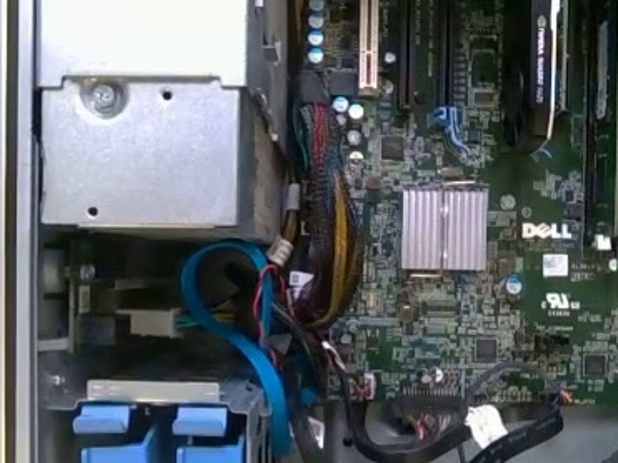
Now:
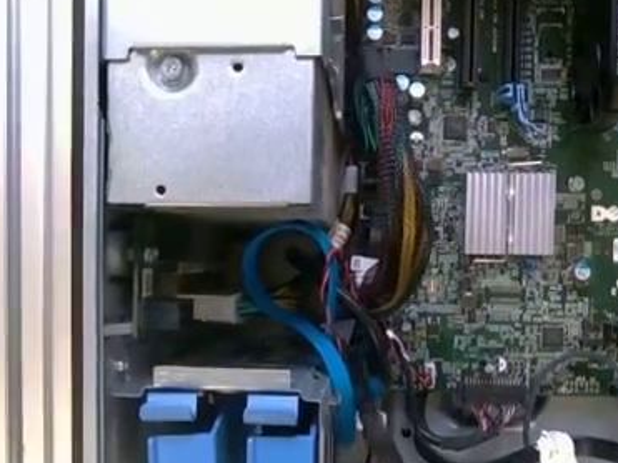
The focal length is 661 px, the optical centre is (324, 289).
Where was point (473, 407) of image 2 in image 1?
[411, 416]
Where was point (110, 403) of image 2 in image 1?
[45, 417]
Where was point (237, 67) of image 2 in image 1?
[166, 95]
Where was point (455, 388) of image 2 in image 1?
[394, 398]
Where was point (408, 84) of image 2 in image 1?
[347, 105]
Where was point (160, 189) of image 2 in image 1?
[92, 210]
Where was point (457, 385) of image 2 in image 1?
[395, 395]
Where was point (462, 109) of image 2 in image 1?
[399, 130]
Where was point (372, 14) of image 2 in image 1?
[313, 38]
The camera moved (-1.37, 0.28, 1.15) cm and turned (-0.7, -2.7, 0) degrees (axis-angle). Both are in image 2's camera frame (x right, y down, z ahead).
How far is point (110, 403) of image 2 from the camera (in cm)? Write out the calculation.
In image 1: (45, 417)
Lens distortion: small
Corrected for the turn = (45, 417) rotated by (0.7, 2.7, 0) degrees = (82, 406)
Shift in x = 82 - 110 = -28 px
Pixels from centre = 82 - 324 = -242 px
Depth = (focal length * move right - pixels from centre * move ahead) / shift = (661 * (-1.37) - (-242) * 1.15) / (-28) = (-905.57 - (-278.3)) / (-28) = -627.27 / (-28) = 22.4 cm
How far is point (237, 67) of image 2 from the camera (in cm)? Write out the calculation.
In image 1: (166, 95)
Lens distortion: small
Corrected for the turn = (166, 95) rotated by (0.7, 2.7, 0) degrees = (198, 88)
Shift in x = 198 - 237 = -39 px
Pixels from centre = 198 - 324 = -126 px
Depth = (focal length * move right - pixels from centre * move ahead) / shift = (661 * (-1.37) - (-126) * 1.15) / (-39) = (-905.57 - (-144.9)) / (-39) = -760.67 / (-39) = 19.5 cm
